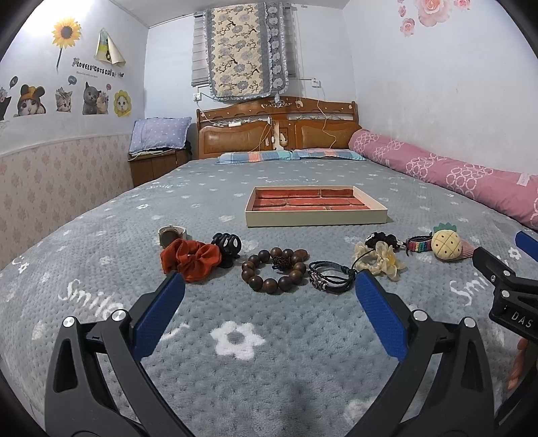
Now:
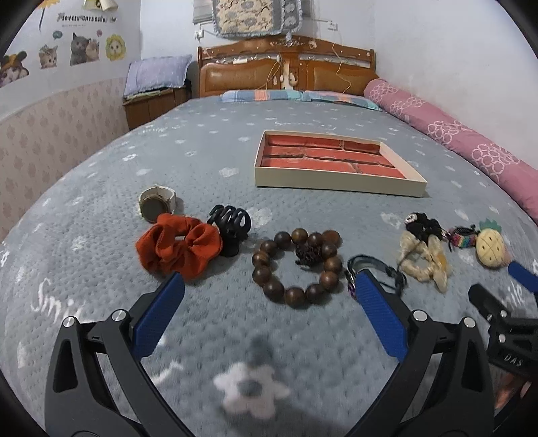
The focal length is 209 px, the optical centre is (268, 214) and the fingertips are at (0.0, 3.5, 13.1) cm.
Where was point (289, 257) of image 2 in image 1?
[268, 266]
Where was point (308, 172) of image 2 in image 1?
[288, 213]
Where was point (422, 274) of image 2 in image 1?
[372, 269]
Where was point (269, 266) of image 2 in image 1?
[253, 270]
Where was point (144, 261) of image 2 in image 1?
[165, 266]
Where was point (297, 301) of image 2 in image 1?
[271, 287]
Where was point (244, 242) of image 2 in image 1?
[237, 260]
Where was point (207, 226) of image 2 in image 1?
[211, 245]
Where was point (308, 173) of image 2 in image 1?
[287, 214]
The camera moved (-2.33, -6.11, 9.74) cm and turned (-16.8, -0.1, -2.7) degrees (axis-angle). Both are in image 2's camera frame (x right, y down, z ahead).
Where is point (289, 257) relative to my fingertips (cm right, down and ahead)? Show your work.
In image 1: (268, 266)
Lens distortion: small
Corrected for the turn = (268, 266) rotated by (16.8, 0.1, 2.7) degrees = (267, 204)
Parallax in y = 204 - 257 = -53 px
Pixels from centre = 204 - 214 = -10 px
Depth = (focal length · move down - pixels from centre · move ahead) / parallax = (209 · (-6.11) - (-10) · 9.74) / (-53) = (-1276.99 - (-97.4)) / (-53) = -1179.59 / (-53) = 22.3 cm
Right of the camera = (x - centre x) · depth / focal length = (289 - 268) · 22.3 / 209 = 2.2 cm
Down from the camera = (y - centre y) · depth / focal length = (257 - 214) · 22.3 / 209 = 4.6 cm
Offset = (right, down, depth) - fingertips = (2.2, 4.6, 22.3) - (0.0, 3.5, 13.1) = (2.2, 1.1, 9.2) cm
Would closing now pinch that exact spot? no
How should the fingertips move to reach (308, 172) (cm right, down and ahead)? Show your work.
In image 1: (288, 213)
Lens distortion: small
Corrected for the turn = (288, 213) rotated by (16.8, 0.1, 2.7) degrees = (291, 151)
Parallax in y = 151 - 172 = -21 px
Pixels from centre = 151 - 214 = -63 px
Depth = (focal length · move down - pixels from centre · move ahead) / parallax = (209 · (-6.11) - (-63) · 9.74) / (-21) = (-1276.99 - (-613.62)) / (-21) = -663.37 / (-21) = 31.6 cm
Right of the camera ≈ 6.2 cm
Down from the camera ≈ -6.6 cm
Offset = (right, down, depth) - fingertips = (6.2, -6.6, 31.6) - (0.0, 3.5, 13.1) = (6.2, -10.1, 18.5) cm
Would closing now pinch that exact spot? no
